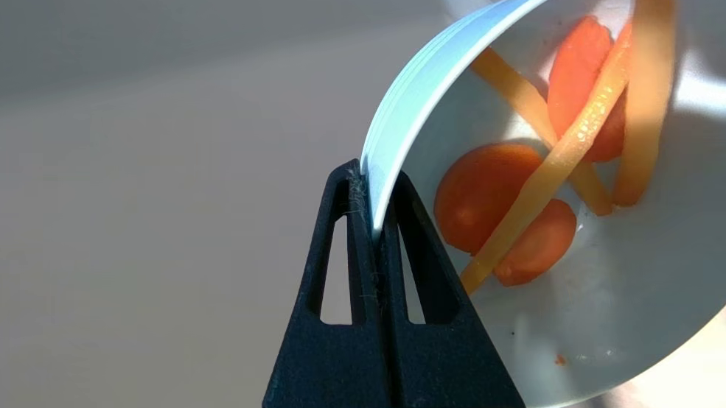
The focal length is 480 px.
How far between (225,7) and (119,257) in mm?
182

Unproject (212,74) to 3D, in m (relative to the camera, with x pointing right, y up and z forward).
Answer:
(-0.097, 0.083, 0.298)

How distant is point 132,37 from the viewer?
263 mm

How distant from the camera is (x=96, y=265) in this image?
229 mm

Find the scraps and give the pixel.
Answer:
(562, 152)

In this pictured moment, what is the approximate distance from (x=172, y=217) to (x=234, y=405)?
113 mm

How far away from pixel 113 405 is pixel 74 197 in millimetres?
104

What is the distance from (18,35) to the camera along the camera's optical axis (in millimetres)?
221

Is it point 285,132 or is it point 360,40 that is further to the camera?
point 360,40

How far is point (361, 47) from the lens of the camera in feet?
1.349

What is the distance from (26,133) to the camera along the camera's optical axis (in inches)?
8.51

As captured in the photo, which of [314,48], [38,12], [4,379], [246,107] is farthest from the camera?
[314,48]

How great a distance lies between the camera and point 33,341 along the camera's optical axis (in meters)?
0.204

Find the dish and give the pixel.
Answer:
(592, 240)

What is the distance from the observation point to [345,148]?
1.221 feet

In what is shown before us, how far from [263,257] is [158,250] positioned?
0.068m

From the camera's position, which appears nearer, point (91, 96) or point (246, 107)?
point (91, 96)

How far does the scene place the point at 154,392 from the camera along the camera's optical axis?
0.779ft

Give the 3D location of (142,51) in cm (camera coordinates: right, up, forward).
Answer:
(-12.8, 8.9, 26.6)
